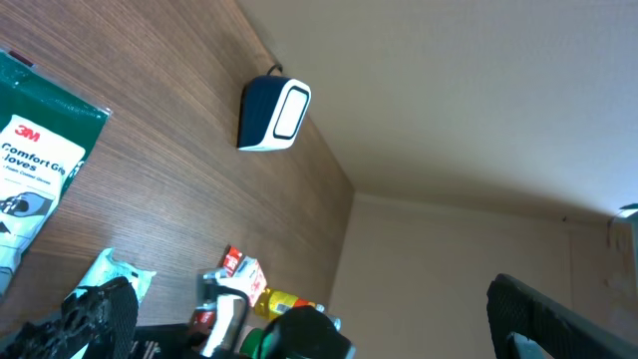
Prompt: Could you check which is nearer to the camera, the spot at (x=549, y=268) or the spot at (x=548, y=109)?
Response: spot at (x=548, y=109)

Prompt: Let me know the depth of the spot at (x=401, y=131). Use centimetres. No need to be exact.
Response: 69

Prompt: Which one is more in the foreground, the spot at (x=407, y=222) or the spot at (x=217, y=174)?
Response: spot at (x=217, y=174)

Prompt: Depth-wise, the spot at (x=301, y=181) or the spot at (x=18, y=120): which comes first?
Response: spot at (x=18, y=120)

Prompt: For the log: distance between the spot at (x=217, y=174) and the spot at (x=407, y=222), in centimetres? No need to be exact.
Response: 75

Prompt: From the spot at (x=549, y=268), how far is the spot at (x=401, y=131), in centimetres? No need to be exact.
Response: 61

